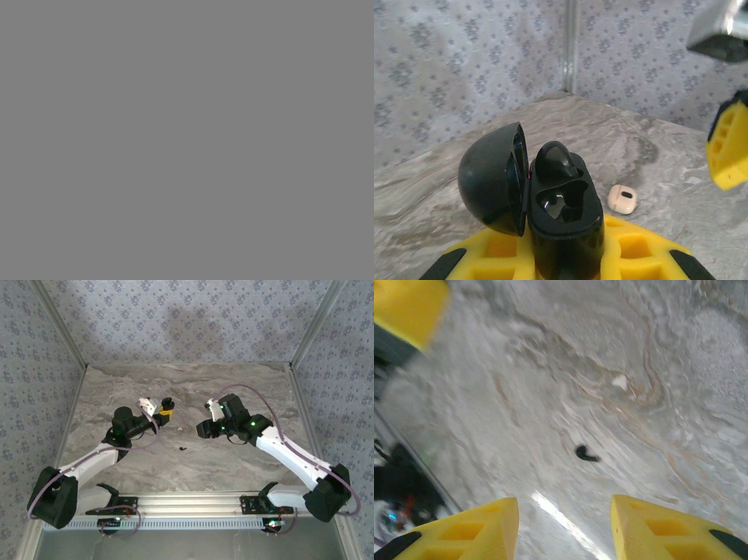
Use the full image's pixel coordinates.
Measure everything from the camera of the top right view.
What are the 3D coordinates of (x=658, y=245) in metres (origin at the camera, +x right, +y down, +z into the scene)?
(0.026, 0.029, 0.063)

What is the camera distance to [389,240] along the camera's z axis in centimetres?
32.4

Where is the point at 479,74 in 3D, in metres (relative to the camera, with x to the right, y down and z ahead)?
(-0.216, -0.168, 0.585)

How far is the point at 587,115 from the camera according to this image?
0.676 m

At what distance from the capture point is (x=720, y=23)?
0.440 ft

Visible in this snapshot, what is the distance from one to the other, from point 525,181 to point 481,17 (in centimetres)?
58.5

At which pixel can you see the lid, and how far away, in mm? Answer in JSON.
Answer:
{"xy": [488, 175], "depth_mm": 54}

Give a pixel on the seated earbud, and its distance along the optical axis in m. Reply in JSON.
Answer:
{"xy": [555, 164], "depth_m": 0.076}

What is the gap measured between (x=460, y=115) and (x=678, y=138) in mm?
555

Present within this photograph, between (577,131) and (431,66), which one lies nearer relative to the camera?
(431,66)

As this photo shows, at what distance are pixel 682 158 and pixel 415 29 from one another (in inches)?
24.16

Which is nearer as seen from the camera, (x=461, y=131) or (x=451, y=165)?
(x=451, y=165)

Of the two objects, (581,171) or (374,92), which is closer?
(581,171)

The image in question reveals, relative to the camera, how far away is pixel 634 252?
68mm

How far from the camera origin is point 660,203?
39.6cm

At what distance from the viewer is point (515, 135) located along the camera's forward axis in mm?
71

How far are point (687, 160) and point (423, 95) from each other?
1.949ft

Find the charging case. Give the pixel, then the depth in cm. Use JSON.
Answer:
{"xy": [564, 234], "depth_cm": 5.4}

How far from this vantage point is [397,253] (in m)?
0.308

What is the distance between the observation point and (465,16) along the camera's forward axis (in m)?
0.508
